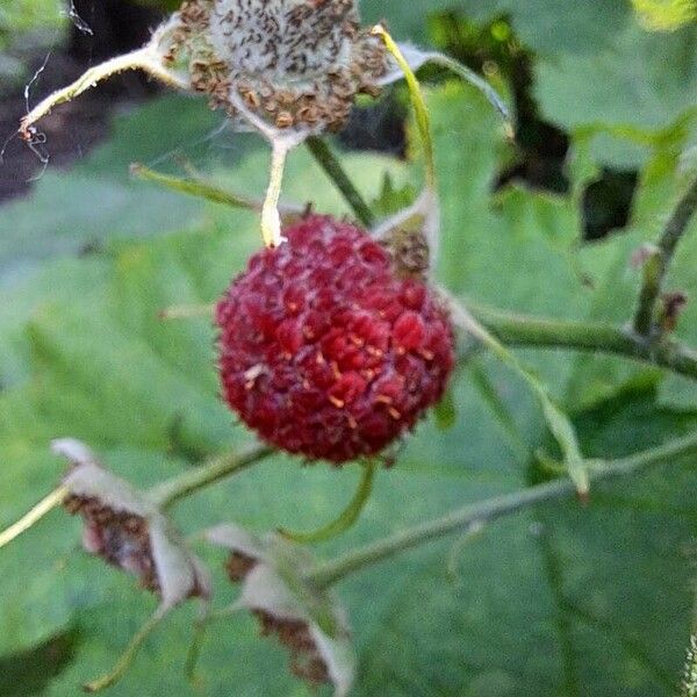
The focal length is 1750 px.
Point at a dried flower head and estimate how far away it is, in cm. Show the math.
Location: (289, 604)
Edge pixels: (229, 525), (350, 688)
Apparent span = √((350 − 229)² + (688 − 525)²) = 203 px
Actual span ≈ 1.4 cm
Distance from the camera = focal length × actual span / apparent span = 1750 × 1.4 / 203 = 12.1 cm
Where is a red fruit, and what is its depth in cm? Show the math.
Location: (330, 343)
Edge pixels: (256, 254), (404, 429)
Apparent span = √((404 − 256)² + (429 − 254)²) = 229 px
Actual span ≈ 1.4 cm
Distance from the camera = focal length × actual span / apparent span = 1750 × 1.4 / 229 = 10.7 cm
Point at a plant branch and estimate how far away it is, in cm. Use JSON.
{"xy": [206, 475], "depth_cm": 11.8}
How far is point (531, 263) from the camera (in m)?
0.163
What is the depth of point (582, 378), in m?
0.157
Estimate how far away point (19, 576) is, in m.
0.150
